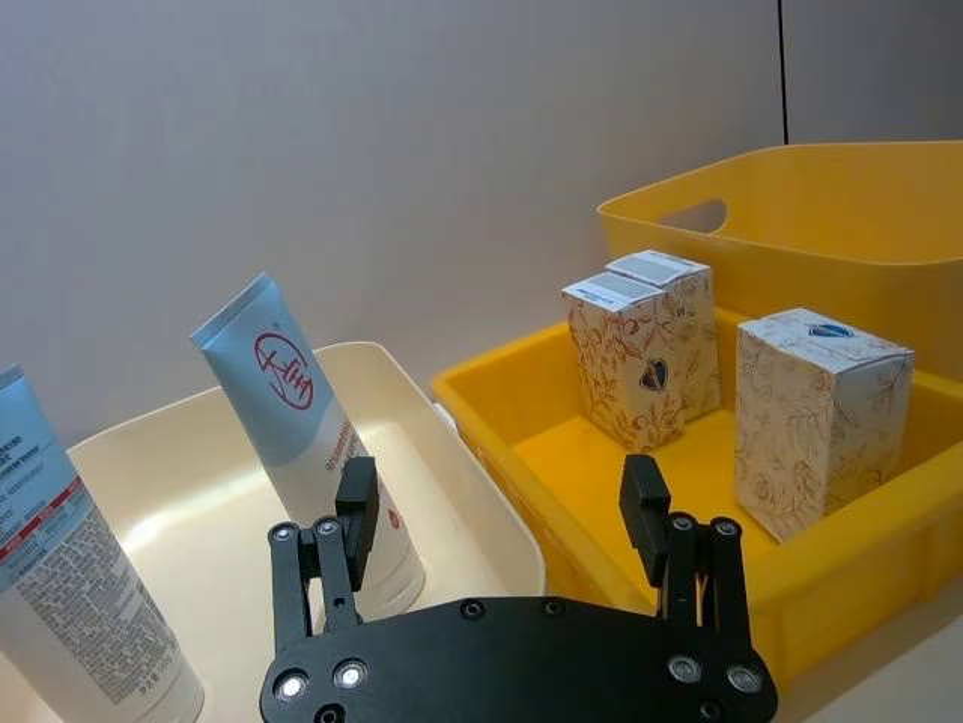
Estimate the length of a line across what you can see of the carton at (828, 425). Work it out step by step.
True size: about 6.9 cm
Endpoints: (737, 423), (904, 428)
Size in pixels = sqrt((904 - 737)^2 + (428 - 423)^2) = 167 px
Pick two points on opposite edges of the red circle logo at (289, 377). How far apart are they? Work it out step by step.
True size: about 3.7 cm
Endpoints: (266, 333), (306, 407)
Size in pixels = sqrt((306 - 266)^2 + (407 - 333)^2) = 84 px
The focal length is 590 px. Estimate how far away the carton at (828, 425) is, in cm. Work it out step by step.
Depth = focal length * true size / size in pixels = 590 * 6.9 / 167 = 24.4 cm
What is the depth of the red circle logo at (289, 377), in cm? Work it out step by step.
Depth = focal length * true size / size in pixels = 590 * 3.7 / 84 = 26.0 cm
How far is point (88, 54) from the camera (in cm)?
36.2
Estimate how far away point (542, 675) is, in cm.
11.0
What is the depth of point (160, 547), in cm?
41.6
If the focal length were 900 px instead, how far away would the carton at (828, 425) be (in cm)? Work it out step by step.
Depth = focal length * true size / size in pixels = 900 * 6.9 / 167 = 37.2 cm
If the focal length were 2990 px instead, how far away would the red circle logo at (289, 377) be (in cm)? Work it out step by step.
Depth = focal length * true size / size in pixels = 2990 * 3.7 / 84 = 131.7 cm
